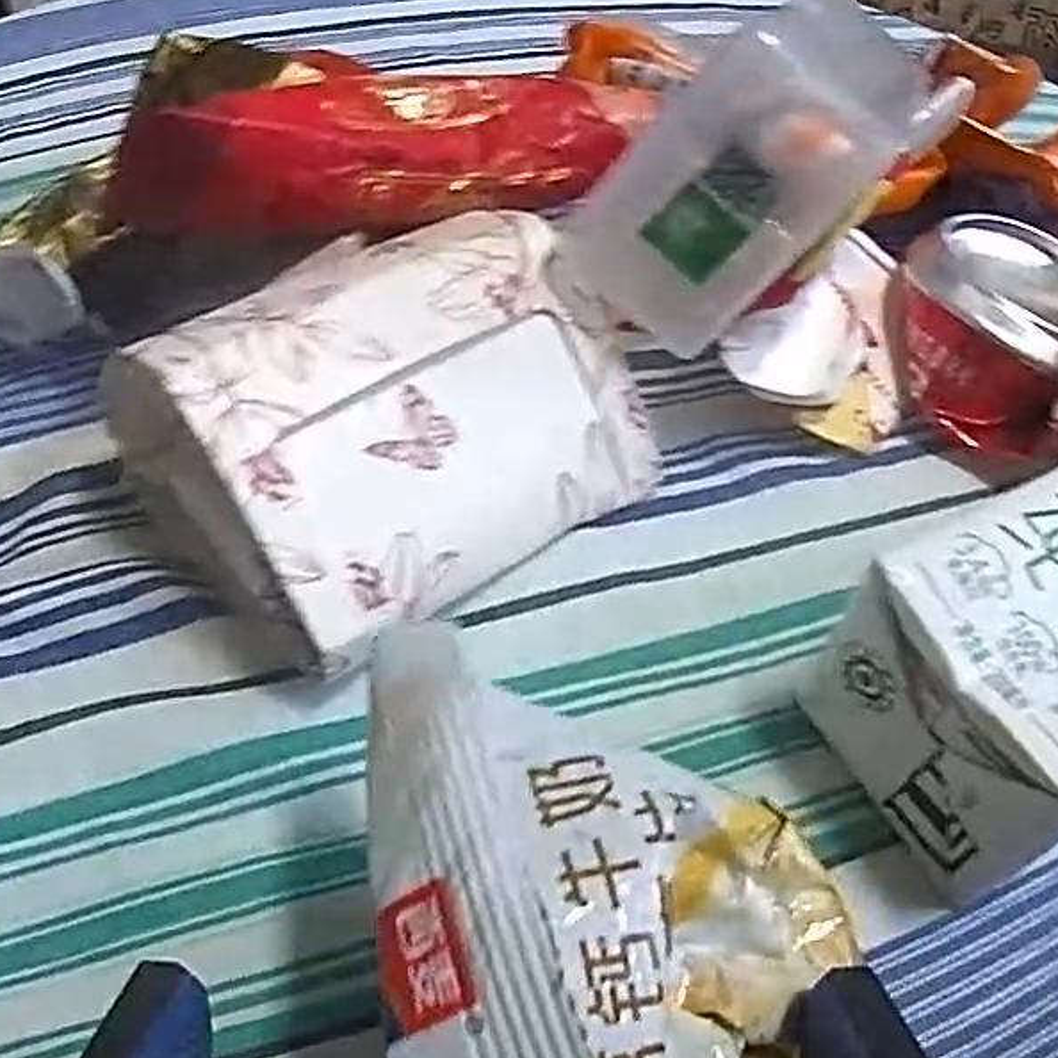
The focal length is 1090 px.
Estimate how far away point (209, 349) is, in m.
0.160
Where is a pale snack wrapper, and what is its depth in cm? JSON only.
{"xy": [604, 935], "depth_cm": 11.0}
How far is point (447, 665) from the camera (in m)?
0.127
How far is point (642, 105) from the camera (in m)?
0.218
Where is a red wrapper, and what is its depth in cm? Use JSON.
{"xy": [357, 148], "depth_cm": 18.5}
